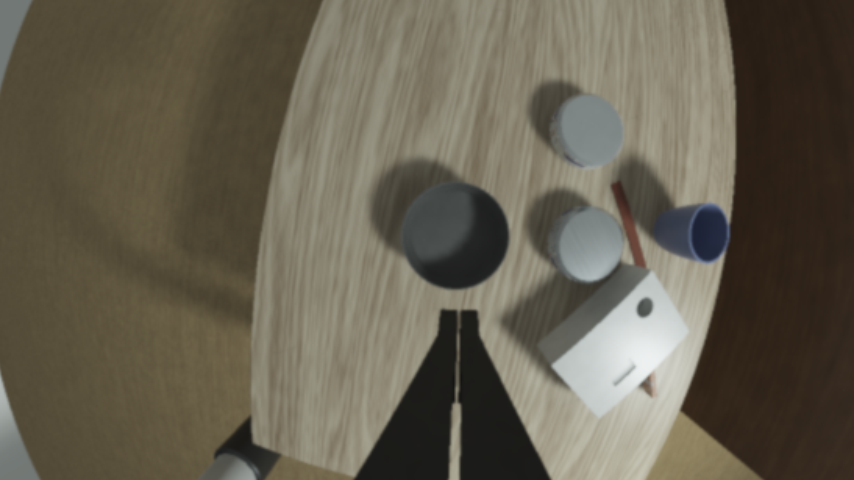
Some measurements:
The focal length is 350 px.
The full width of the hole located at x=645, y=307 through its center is 0.9 in.
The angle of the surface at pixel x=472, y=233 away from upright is 90°.
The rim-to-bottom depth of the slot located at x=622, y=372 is 0.2 in.
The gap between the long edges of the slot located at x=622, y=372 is 0.7 in.
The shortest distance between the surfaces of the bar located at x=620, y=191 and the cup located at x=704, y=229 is 0.9 in.
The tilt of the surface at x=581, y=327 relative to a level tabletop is 89°.
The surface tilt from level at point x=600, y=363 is 0°.
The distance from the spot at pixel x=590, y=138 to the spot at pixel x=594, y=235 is 4.1 in.
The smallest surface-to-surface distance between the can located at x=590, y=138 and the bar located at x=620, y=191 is 1.0 in.
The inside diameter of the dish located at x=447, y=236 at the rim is 4.2 in.
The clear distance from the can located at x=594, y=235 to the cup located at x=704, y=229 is 2.3 in.
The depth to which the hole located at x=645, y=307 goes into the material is 0.9 in.
